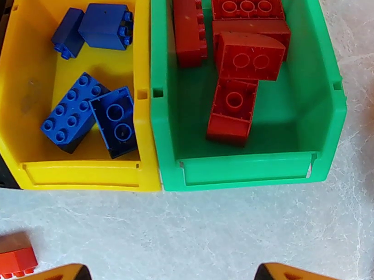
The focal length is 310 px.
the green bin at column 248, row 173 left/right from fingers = 6 cm right
